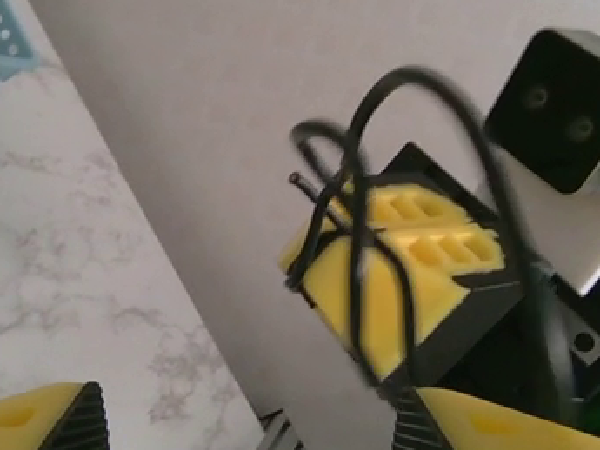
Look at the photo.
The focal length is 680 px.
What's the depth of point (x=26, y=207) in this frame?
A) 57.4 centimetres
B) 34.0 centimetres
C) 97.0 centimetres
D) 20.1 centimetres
A
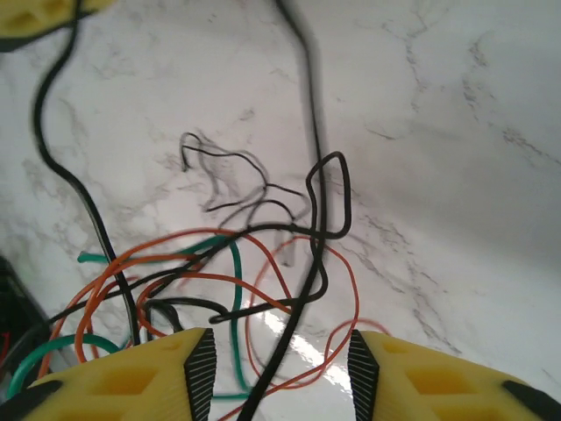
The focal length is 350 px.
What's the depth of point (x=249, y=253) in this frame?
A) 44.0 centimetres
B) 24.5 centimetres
B
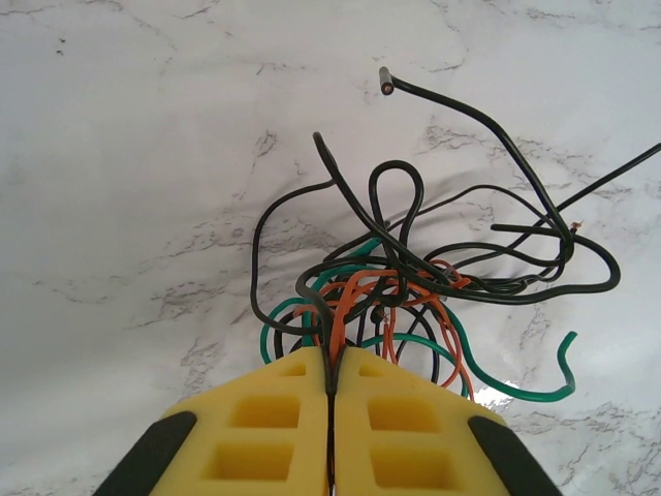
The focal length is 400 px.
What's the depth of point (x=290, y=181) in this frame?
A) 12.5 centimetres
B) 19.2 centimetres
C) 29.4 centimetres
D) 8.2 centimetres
B
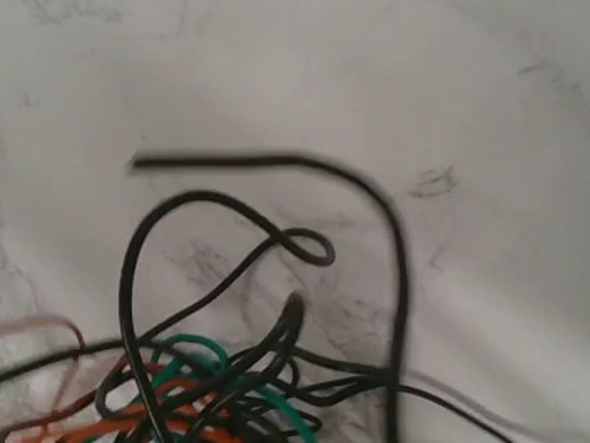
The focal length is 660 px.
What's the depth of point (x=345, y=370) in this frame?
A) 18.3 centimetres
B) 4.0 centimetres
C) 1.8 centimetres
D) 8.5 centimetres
A
